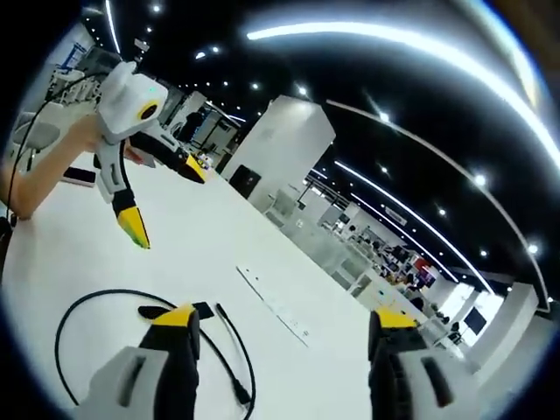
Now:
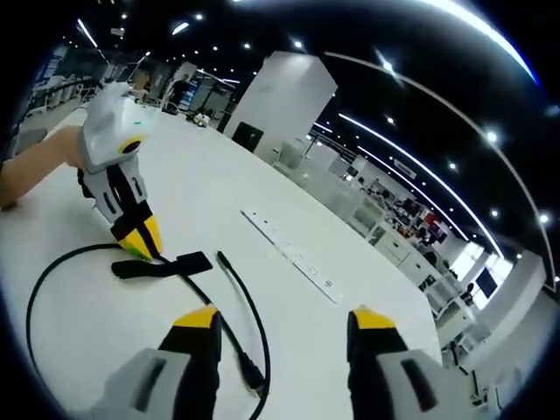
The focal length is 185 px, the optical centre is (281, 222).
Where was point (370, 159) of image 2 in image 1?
[362, 206]
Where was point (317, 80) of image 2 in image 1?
[316, 129]
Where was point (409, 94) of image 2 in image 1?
[402, 143]
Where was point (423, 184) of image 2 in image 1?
[414, 230]
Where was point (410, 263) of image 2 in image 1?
[395, 310]
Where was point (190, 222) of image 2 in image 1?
[195, 276]
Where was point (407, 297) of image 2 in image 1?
hidden
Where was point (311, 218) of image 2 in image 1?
[298, 273]
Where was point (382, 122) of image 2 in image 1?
[376, 170]
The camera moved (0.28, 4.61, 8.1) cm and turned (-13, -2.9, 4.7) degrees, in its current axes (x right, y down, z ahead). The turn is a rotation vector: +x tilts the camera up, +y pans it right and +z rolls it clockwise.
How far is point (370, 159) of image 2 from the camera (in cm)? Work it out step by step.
Same point in image 1: (362, 206)
Lens distortion: too large to triangulate
Depth ≈ 476.5 cm
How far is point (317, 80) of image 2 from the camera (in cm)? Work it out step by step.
Same point in image 1: (316, 129)
Lens distortion: too large to triangulate
Depth ≈ 253.2 cm
